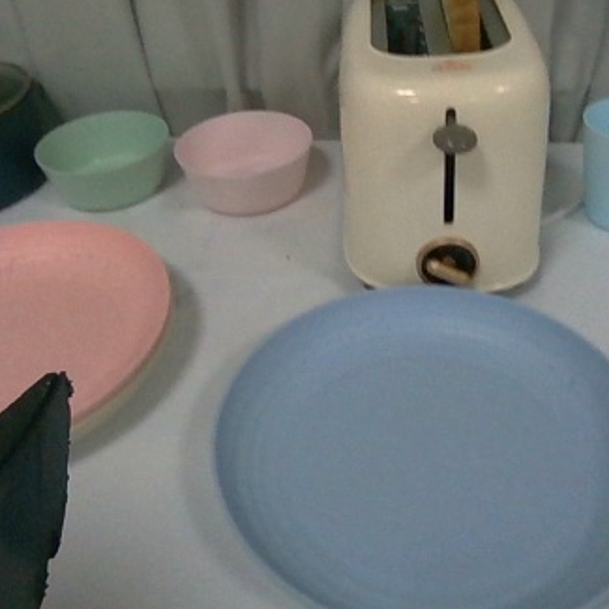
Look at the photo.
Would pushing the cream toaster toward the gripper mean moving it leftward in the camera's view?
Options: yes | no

yes

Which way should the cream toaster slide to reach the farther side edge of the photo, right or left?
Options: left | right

left

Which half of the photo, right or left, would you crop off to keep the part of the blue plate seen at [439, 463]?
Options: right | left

left

